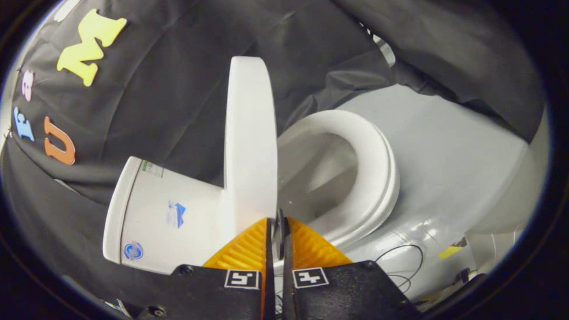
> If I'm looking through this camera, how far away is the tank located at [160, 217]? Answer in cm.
37.0 centimetres.
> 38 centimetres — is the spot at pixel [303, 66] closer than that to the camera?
No.
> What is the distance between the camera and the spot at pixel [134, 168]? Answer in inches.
15.5 inches.
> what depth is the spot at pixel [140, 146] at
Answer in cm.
80.4 centimetres.
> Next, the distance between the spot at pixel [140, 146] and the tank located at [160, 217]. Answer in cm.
69.6 centimetres.
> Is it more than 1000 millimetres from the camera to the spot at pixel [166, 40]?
No.
